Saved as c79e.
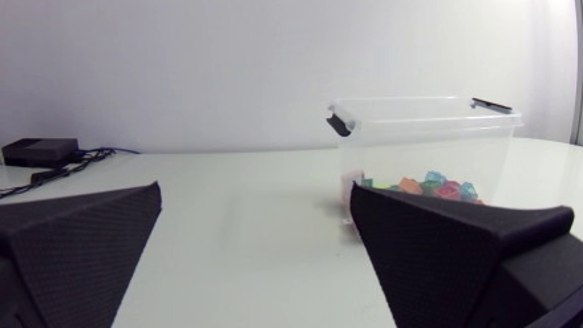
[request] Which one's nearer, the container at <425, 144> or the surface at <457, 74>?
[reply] the container at <425, 144>
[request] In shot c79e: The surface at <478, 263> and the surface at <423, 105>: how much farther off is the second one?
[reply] 456 mm
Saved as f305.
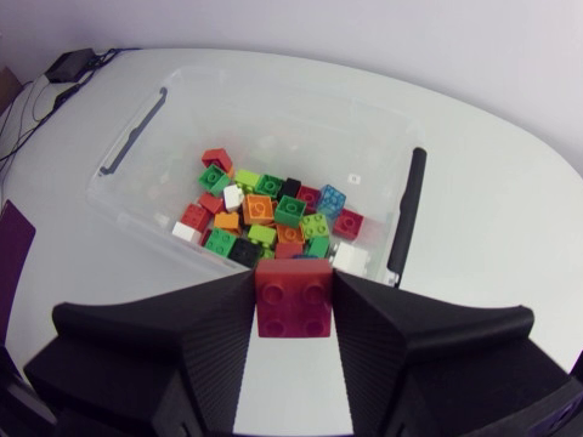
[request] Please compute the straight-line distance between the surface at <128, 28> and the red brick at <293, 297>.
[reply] 851 mm
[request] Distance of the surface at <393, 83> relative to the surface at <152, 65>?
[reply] 586 mm
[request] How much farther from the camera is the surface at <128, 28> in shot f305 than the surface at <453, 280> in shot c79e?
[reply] 482 mm
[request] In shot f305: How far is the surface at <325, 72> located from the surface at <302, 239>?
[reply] 362 mm
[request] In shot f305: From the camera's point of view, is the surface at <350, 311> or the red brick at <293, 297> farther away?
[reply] the red brick at <293, 297>
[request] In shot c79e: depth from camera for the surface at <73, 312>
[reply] 51 mm
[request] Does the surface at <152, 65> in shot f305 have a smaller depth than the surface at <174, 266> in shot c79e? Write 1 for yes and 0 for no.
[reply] 0
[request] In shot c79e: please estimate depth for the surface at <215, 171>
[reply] 675 mm
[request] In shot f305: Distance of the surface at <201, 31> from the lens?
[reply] 526 mm
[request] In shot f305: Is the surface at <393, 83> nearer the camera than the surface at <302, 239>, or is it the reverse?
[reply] the surface at <302, 239>
